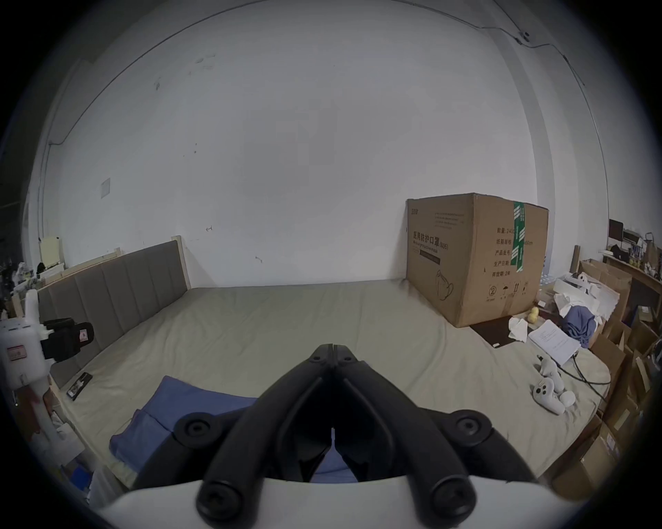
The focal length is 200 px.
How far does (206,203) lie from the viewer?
105.5 centimetres

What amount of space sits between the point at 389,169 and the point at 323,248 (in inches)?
24.23

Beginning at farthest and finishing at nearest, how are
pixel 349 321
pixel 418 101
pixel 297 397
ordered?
pixel 418 101, pixel 349 321, pixel 297 397

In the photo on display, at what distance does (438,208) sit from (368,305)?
52.9 cm

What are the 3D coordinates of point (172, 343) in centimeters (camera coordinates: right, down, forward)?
(-60.5, 30.1, 55.4)

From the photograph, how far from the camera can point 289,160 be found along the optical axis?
3.323ft

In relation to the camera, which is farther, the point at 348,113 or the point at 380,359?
the point at 348,113

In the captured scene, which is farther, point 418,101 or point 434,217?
point 418,101

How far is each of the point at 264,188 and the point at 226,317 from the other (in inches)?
29.08

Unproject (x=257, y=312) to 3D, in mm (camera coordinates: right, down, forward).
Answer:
(-329, 215, 831)

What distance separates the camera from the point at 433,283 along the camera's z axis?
83.1 centimetres

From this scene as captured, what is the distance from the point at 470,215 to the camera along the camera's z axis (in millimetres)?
529

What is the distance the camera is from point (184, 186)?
1.01 m

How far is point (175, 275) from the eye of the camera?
1015mm

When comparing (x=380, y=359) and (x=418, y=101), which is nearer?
(x=380, y=359)

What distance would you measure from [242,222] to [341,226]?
599mm

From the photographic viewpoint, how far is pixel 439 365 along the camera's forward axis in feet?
1.48

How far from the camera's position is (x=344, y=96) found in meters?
0.90

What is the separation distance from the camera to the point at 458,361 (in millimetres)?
452

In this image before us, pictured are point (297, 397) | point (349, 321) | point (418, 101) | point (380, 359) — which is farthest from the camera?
point (418, 101)

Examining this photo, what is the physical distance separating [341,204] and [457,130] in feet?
3.23

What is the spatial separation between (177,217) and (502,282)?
183.8 centimetres

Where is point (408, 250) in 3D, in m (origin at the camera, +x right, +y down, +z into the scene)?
(0.475, -0.086, 1.133)
